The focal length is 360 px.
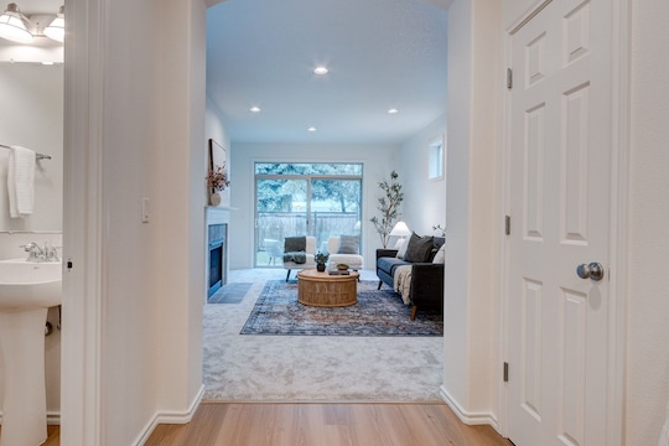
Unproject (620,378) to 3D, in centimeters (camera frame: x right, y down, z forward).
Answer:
(94, 51, 127)

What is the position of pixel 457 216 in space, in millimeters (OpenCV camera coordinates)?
(701, -41, 2132)

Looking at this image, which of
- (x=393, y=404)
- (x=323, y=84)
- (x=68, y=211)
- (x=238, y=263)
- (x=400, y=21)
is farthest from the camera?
(x=238, y=263)

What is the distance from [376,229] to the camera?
771 centimetres

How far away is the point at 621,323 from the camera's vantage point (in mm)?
1266

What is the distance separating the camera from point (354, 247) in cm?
684

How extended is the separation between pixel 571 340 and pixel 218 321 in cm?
319

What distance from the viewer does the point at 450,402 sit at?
2174mm

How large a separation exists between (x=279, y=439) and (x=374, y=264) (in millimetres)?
5988

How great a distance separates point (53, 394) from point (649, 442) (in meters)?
2.55

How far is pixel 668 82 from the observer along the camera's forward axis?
112 centimetres

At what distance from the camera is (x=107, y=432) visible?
4.57 feet

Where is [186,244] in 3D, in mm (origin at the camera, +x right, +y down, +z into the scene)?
(-789, 114, 1899)

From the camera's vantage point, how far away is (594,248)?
4.53 feet

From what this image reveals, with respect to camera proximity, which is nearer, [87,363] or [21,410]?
[87,363]

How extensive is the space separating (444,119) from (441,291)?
282 centimetres

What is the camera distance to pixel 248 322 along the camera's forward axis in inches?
147

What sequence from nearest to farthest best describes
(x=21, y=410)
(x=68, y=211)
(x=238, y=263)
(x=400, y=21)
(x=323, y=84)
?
(x=68, y=211)
(x=21, y=410)
(x=400, y=21)
(x=323, y=84)
(x=238, y=263)

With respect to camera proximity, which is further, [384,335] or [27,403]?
[384,335]

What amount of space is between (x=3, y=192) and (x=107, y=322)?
1.13 meters

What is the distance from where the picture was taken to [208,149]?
4.79 m

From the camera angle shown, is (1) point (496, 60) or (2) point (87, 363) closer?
(2) point (87, 363)

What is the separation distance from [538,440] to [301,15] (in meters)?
3.10
